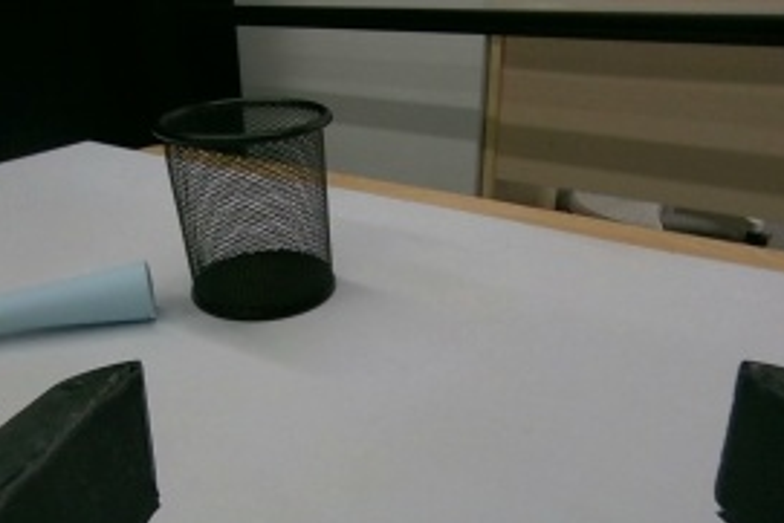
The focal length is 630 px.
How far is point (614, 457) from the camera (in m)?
0.24
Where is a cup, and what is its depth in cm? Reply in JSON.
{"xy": [244, 143], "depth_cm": 28.7}
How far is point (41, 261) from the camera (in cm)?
40.9
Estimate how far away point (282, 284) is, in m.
0.33
